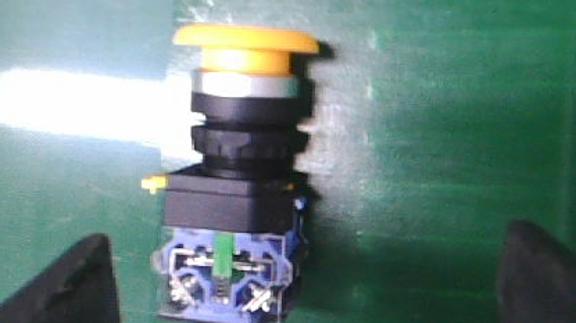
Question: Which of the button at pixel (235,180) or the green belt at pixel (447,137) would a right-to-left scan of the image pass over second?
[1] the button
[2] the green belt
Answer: 1

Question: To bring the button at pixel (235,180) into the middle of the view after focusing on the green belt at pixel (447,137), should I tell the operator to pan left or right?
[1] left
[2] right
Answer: 1

